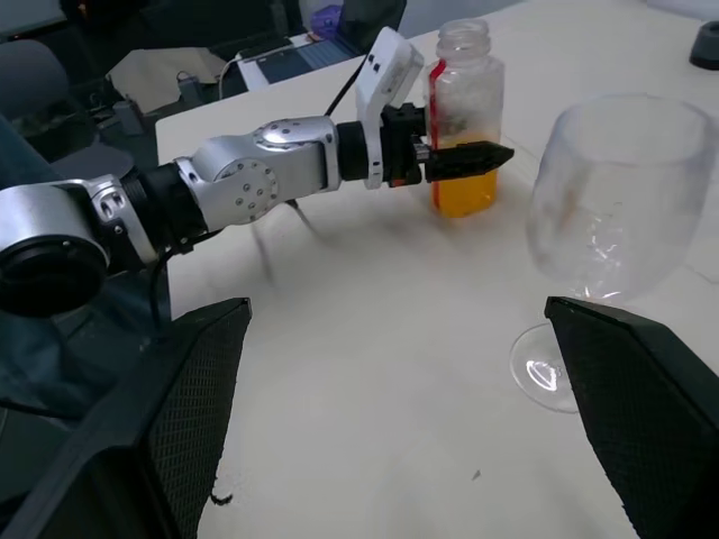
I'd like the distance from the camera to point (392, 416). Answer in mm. Looks like 288 millimetres.
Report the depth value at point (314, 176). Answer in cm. Somewhere near 34.8 centimetres.
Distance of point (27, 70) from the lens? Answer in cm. 115.2 centimetres or so.
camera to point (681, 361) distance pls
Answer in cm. It's 6.8 centimetres away.
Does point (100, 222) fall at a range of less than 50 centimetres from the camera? yep
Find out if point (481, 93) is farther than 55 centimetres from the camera nope
